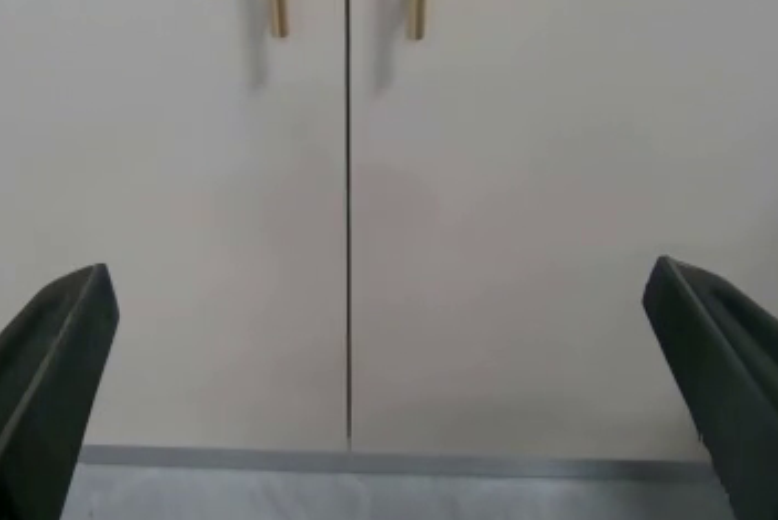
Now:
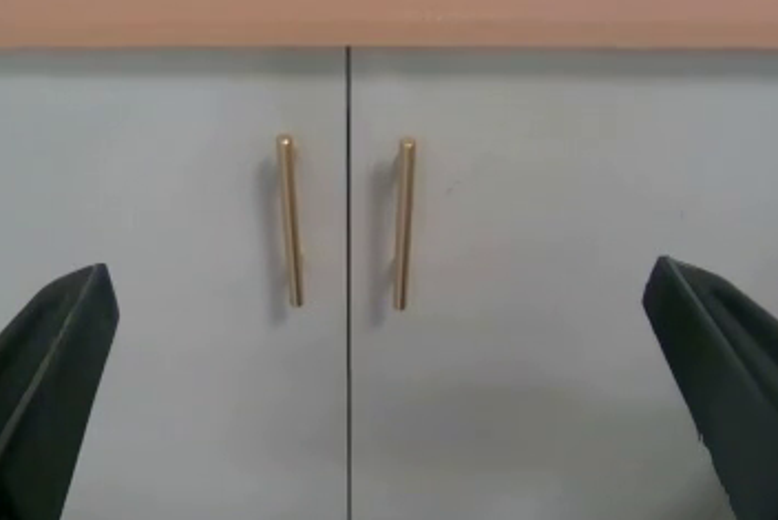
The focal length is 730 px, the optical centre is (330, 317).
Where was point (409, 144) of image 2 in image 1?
out of view
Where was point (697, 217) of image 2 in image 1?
out of view
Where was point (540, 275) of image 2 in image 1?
out of view
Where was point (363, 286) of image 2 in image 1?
[368, 20]
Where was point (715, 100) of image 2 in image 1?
out of view
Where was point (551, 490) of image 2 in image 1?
[594, 352]
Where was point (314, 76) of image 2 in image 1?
out of view
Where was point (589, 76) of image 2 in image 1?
out of view
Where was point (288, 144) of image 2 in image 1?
out of view
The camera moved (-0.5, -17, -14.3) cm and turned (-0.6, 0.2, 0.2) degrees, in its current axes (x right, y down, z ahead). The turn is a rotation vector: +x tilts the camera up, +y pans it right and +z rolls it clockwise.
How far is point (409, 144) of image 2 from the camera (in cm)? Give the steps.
Match in image 1: out of view, so can't triangulate
Depth by eye ~ 48.8 cm
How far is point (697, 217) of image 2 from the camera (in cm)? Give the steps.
Match in image 1: out of view, so can't triangulate
Depth by eye ~ 54.9 cm
